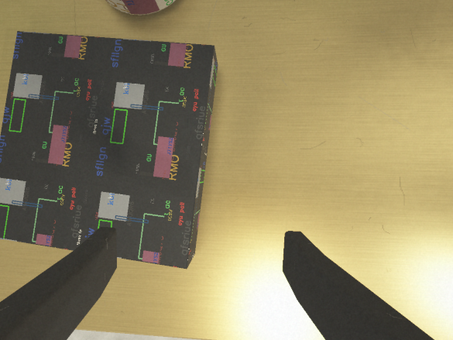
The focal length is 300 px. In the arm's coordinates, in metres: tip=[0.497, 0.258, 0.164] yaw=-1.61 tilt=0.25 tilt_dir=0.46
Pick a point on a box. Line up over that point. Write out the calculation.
Box: at (104, 144)
Spot straight below the gripper: (216, 217)
Offset right in the image: about -0.075 m
Offset up in the image: about 0.052 m
Image right, in the arm's axes = (cos(yaw), sin(yaw)) = (cos(-1.61), sin(-1.61)) = (-0.039, -0.999)
Image up, in the arm's axes = (-sin(yaw), cos(yaw)) = (0.999, -0.039)
Move = offset right * image right + offset up * image up = -0.075 * (-0.039, -0.999) + 0.052 * (0.999, -0.039) = (0.055, 0.073) m
Goal = tip + move = (0.497, 0.258) + (0.055, 0.073) = (0.552, 0.331) m
Distance to move = sqrt(0.055^2 + 0.073^2) = 0.091 m
Lined up before moving (within 0.02 m)? 0.091 >= 0.02, so no
